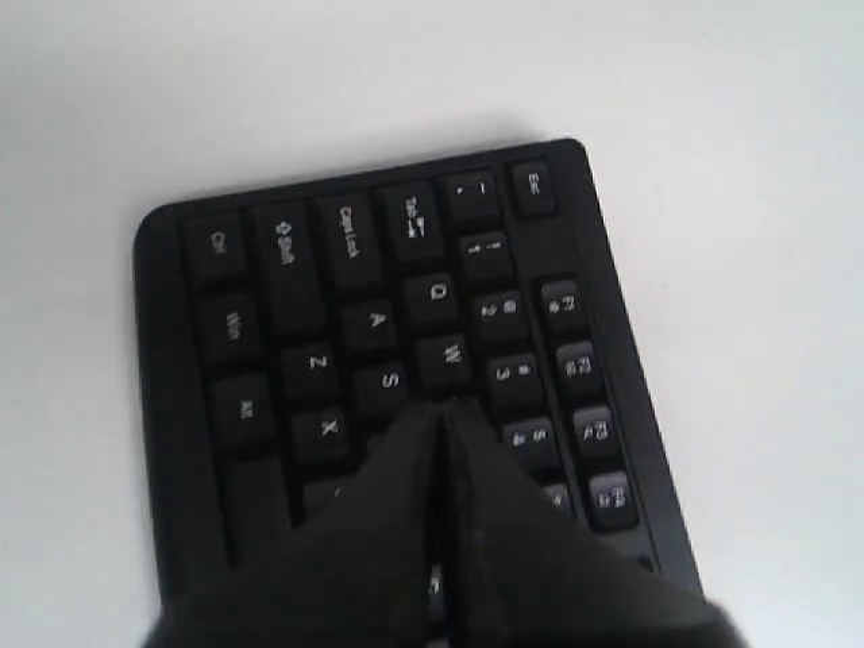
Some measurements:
### Report the distance the keyboard @ 307,307 lies ahead of the fingertips along the gripper's heading. Measure in cm.
Approximately 8.0 cm.

### From the hand camera, give the keyboard @ 307,307's vertical offset from the gripper centerline. Measure in cm.
Up by 0.3 cm.

### What side-to-side motion aligns the claw with the keyboard @ 307,307 in cm?
Left by 3.7 cm.

